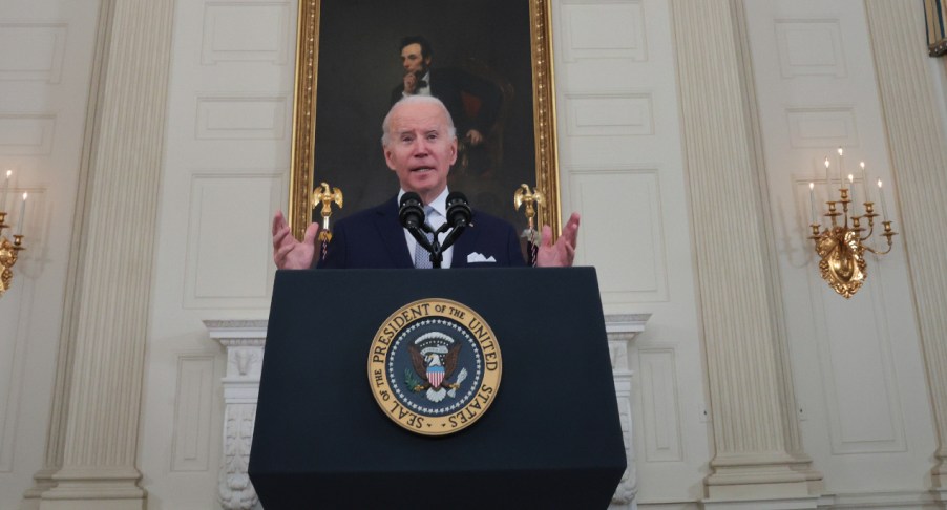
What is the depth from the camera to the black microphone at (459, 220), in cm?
209.2
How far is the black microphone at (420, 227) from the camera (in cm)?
203.3
